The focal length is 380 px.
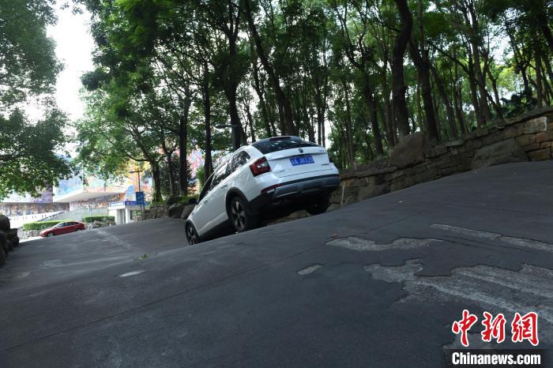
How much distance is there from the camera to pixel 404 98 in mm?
13508

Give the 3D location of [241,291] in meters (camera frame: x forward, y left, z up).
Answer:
(3.21, 0.30, -0.91)

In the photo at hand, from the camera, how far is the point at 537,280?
3016mm

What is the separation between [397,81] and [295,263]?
37.5 feet

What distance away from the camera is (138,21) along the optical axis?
44.6ft

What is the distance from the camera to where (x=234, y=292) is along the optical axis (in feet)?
10.5

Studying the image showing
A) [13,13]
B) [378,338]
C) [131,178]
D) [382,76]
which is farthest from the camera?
[131,178]

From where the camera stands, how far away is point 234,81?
15.9 meters

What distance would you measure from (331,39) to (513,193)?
1576cm

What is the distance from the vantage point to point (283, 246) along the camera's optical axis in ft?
15.4

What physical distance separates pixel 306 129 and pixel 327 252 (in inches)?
884

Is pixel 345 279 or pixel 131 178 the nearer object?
pixel 345 279

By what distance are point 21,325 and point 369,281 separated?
2.80 meters

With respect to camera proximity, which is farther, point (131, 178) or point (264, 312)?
point (131, 178)

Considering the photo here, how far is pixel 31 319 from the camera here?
3.10 metres

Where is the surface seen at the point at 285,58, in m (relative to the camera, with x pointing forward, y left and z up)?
(16.23, -0.39, 5.40)

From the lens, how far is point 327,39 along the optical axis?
2128cm

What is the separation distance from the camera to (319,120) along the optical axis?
23.5 meters

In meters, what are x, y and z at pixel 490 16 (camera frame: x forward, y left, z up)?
(14.73, -8.35, 6.50)

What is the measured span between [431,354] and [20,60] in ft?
79.3

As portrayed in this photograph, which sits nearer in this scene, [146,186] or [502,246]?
[502,246]

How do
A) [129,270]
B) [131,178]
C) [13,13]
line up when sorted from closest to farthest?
[129,270]
[13,13]
[131,178]

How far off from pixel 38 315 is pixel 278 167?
4510mm
